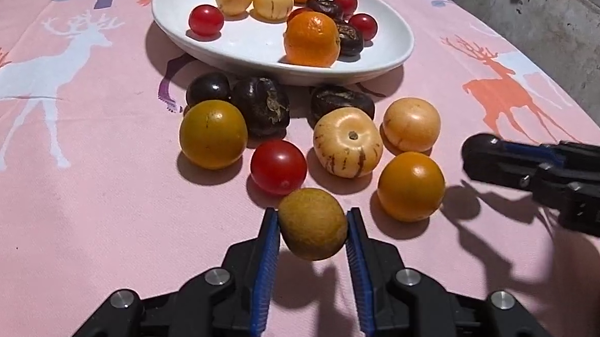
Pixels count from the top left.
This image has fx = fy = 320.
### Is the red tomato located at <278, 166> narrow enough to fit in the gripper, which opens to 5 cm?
yes

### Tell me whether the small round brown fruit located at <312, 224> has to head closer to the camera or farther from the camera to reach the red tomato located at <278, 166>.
farther

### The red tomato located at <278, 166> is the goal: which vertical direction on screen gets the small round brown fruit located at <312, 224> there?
up

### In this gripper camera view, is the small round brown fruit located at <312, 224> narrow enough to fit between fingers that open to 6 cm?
yes

